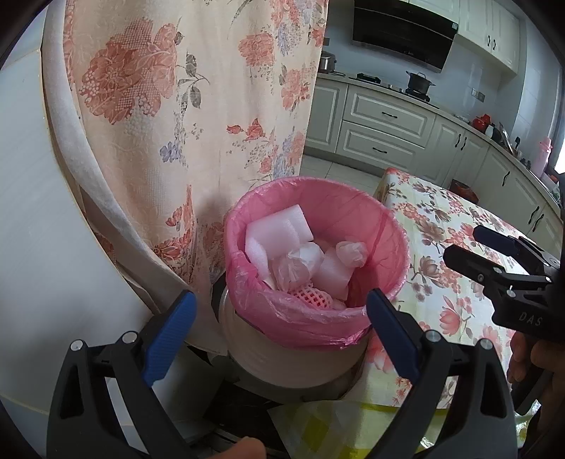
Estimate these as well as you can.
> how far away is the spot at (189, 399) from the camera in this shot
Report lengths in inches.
16.5 in
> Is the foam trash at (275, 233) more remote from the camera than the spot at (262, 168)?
no
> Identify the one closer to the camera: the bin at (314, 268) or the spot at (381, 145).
the bin at (314, 268)
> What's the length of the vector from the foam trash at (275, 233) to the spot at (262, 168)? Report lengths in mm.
205 mm
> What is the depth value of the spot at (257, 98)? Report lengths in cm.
32.3 cm
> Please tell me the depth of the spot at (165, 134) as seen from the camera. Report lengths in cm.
16.2 cm
